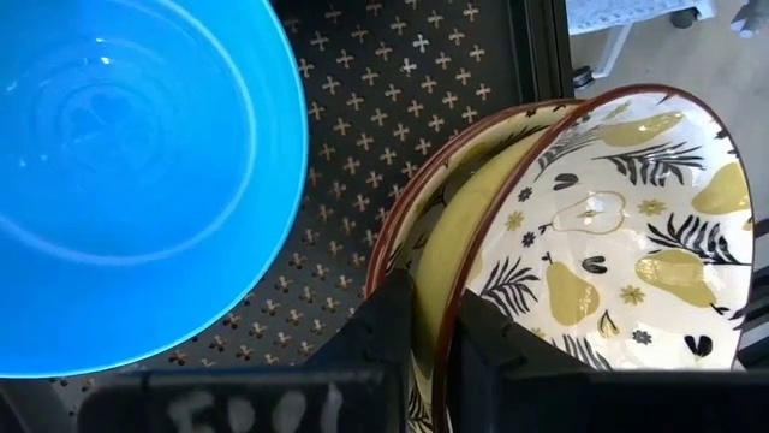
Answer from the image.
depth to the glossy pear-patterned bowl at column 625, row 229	0.13 m.
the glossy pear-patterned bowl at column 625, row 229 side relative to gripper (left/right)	Right.
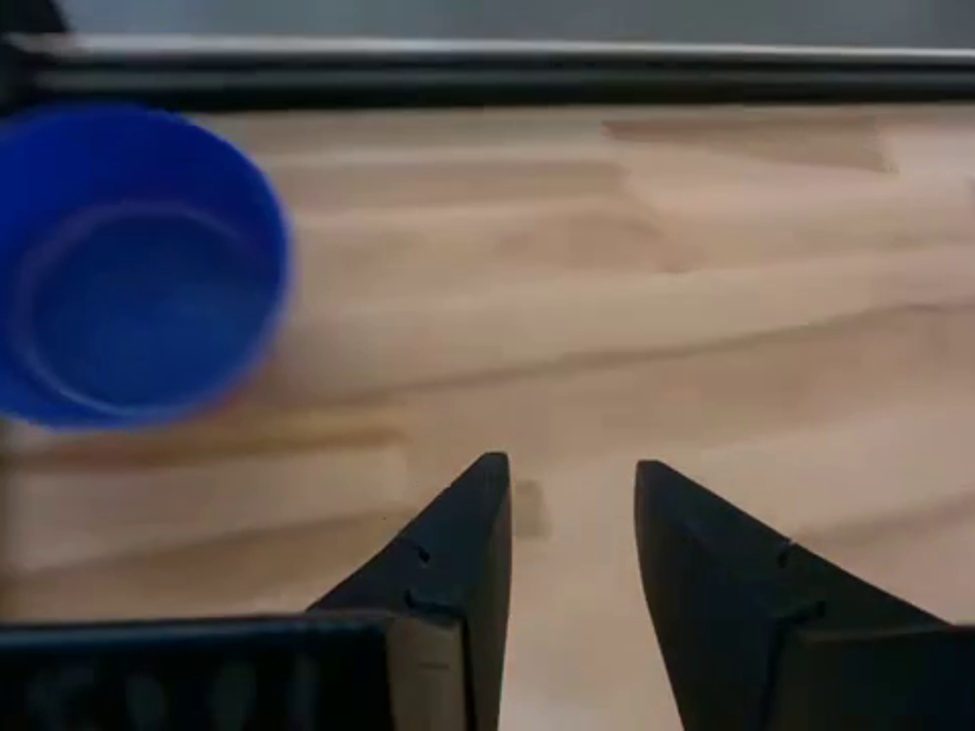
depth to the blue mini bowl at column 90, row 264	0.26 m.
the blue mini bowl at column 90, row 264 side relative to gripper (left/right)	Left.
